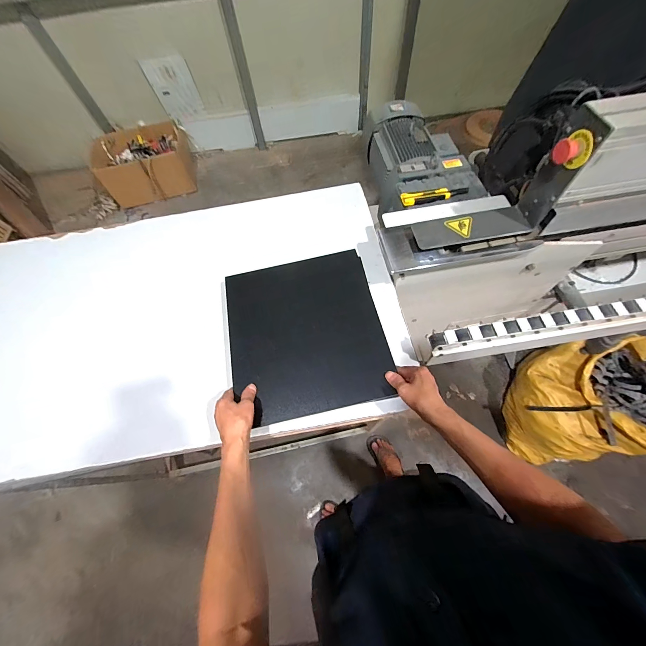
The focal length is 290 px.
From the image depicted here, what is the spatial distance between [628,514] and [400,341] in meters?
1.544

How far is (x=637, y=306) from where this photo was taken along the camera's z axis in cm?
59.2

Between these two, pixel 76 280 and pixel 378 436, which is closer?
pixel 76 280

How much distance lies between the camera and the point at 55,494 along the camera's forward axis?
4.692 ft

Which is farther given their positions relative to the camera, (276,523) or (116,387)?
(276,523)

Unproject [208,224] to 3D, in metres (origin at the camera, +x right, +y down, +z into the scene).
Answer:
(-0.418, -0.357, 1.047)

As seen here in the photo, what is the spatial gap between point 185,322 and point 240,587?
2.850ft

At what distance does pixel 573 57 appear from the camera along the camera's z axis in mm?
986

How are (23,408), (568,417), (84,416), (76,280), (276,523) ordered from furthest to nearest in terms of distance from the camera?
(276,523) > (568,417) > (76,280) > (84,416) > (23,408)

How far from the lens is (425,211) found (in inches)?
30.05

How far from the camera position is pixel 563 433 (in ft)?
3.752

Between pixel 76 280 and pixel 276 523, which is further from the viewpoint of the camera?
pixel 276 523

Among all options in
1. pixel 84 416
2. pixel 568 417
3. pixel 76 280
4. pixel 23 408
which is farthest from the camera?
pixel 568 417

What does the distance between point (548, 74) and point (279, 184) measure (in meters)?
1.830

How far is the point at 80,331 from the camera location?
924 mm

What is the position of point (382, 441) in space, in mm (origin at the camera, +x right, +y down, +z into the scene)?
(294, 590, 1428)

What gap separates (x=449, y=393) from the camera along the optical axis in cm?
153.2

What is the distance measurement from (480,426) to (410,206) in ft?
3.975

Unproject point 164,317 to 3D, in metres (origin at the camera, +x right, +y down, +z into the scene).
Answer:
(-0.570, -0.020, 1.037)

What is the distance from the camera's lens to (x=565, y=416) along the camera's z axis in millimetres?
1186

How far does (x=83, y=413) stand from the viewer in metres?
0.852

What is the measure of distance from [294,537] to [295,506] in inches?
4.91

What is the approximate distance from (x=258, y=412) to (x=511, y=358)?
4.880 feet
